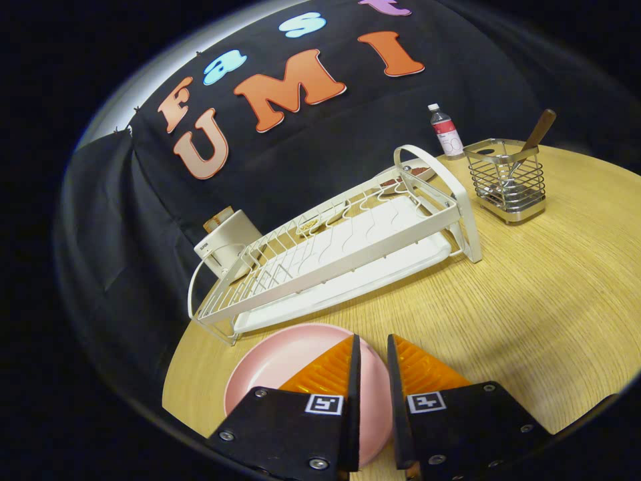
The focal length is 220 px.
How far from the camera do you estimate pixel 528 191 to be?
0.18 m

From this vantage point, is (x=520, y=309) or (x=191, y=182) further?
(x=191, y=182)

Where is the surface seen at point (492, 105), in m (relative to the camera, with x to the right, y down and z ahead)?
(0.581, -0.604, 0.458)

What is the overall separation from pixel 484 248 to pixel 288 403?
0.26 meters

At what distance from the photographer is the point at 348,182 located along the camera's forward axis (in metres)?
0.74

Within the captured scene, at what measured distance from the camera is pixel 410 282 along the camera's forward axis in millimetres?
226

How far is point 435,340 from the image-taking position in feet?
0.47

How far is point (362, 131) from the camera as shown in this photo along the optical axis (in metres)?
0.64

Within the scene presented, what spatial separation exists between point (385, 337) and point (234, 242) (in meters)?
0.49

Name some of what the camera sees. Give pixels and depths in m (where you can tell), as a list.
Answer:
- small plastic bottle (445,131): 0.445 m
- pink plate (283,365)
- white dish rack (342,250)
- wooden table (537,294): 0.110 m
- white box-like container (226,244): 0.536 m
- spoon (538,132)

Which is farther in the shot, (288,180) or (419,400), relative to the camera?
(288,180)

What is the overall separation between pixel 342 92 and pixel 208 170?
0.62 meters

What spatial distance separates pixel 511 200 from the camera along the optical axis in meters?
0.19

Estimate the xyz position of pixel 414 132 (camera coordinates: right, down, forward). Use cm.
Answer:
(29.2, -42.6, 60.5)

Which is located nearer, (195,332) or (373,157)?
(195,332)

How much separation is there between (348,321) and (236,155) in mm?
797

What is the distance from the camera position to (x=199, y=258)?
93.1 cm

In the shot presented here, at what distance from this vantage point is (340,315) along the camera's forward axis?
0.790ft
